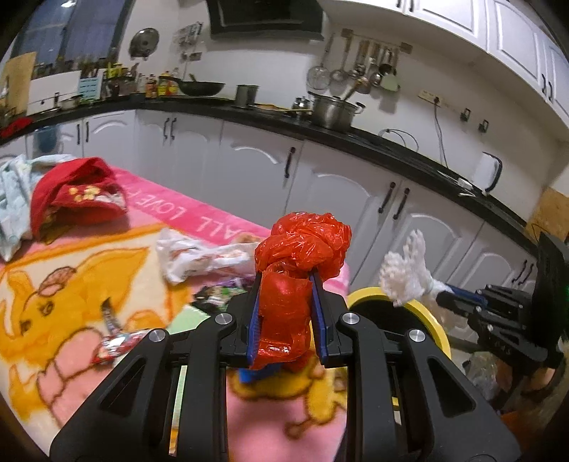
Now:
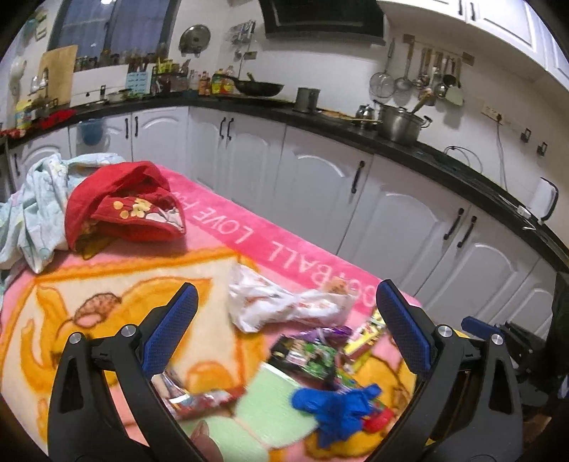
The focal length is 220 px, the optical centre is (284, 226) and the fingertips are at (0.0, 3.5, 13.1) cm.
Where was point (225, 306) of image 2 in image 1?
[159, 267]
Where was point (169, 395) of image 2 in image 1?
[111, 334]
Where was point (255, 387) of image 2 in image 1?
[175, 323]
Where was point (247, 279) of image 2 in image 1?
[172, 237]
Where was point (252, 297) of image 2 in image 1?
[176, 250]
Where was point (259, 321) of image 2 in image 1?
[183, 271]
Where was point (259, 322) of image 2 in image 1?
[184, 272]
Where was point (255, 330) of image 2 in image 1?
[181, 280]
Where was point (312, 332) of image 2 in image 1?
[229, 281]
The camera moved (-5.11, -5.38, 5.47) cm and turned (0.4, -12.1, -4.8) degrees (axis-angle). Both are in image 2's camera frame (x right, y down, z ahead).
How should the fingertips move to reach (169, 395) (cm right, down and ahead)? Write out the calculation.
Match in image 1: (111, 334)
Lens distortion: too large to triangulate
Depth ≈ 14.2 cm
Right of the camera ≈ -11.0 cm
Down from the camera ≈ 16.3 cm
From the fingertips = (right, down, depth) - fingertips = (-11.0, 16.3, 14.2) - (0.0, 3.5, 13.1) = (-11.0, 12.8, 1.1) cm
Between the fingers? no
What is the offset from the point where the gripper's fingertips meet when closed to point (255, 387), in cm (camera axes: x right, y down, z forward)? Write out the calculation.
Match in image 1: (175, 323)
Lens distortion: too large to triangulate
Depth ≈ 15.9 cm
Right of the camera ≈ -2.7 cm
Down from the camera ≈ 14.8 cm
From the fingertips = (right, down, depth) - fingertips = (-2.7, 14.8, 15.9) - (0.0, 3.5, 13.1) = (-2.7, 11.3, 2.8) cm
Between the fingers? no
